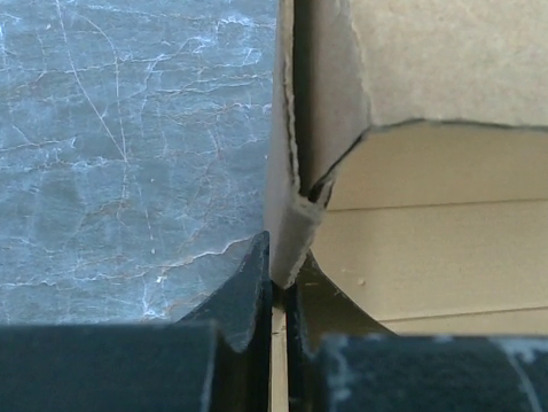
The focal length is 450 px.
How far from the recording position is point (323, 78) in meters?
0.077

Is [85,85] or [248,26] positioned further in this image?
[248,26]

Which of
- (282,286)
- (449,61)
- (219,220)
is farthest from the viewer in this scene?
(219,220)

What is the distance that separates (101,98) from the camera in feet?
0.801

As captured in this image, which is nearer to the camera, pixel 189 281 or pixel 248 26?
pixel 189 281

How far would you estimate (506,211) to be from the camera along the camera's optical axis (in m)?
0.256

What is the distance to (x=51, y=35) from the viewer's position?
0.823ft

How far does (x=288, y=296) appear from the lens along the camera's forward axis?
3.87 inches

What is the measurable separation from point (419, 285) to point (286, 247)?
0.171m

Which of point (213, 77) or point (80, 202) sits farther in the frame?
point (213, 77)

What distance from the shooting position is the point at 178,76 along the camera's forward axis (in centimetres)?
25.7

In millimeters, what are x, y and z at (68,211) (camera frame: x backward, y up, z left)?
(-222, -3, 100)

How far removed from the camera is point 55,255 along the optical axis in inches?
8.42

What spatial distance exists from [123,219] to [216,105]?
0.271 feet

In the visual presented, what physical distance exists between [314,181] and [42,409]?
5.2 cm

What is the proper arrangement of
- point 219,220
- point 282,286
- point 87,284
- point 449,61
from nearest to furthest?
1. point 449,61
2. point 282,286
3. point 87,284
4. point 219,220

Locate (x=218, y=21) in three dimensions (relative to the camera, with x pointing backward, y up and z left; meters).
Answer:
(-0.275, 0.115, 0.034)

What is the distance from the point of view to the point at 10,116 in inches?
9.12

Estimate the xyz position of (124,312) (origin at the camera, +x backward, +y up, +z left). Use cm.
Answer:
(-21.1, -4.9, 6.9)

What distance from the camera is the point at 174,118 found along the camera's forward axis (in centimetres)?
24.8
